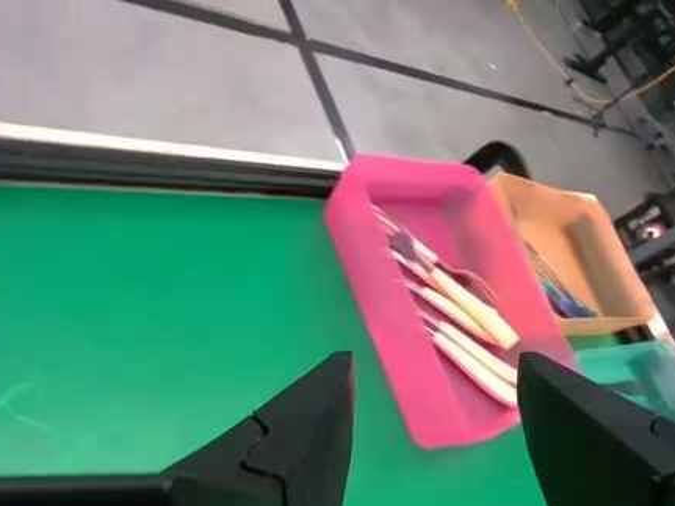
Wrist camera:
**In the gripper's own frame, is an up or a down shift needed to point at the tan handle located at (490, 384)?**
down

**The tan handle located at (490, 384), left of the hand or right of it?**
right

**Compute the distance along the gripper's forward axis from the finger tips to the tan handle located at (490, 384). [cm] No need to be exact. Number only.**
33

